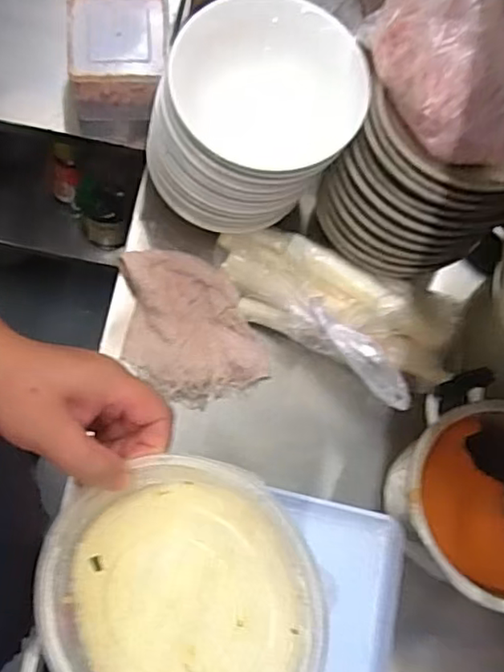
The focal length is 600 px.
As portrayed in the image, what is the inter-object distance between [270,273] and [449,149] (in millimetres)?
214

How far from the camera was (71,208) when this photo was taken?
1.122 metres

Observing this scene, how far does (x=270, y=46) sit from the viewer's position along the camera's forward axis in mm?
673

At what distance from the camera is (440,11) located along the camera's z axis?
22.94 inches

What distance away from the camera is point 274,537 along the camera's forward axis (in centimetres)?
32.7

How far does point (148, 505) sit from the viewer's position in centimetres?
35.0

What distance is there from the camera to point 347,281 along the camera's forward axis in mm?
740

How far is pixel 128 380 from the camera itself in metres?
0.345

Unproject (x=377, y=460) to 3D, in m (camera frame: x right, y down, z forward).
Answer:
(0.136, 0.152, 0.746)

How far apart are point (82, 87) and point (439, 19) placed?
0.362 metres

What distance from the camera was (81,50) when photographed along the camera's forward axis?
678 millimetres

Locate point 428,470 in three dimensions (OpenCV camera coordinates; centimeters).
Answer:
(16.5, 13.9, 64.2)

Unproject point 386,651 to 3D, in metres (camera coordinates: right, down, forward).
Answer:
(0.117, 0.299, 0.579)

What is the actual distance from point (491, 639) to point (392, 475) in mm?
273

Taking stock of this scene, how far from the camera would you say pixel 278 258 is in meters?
0.749
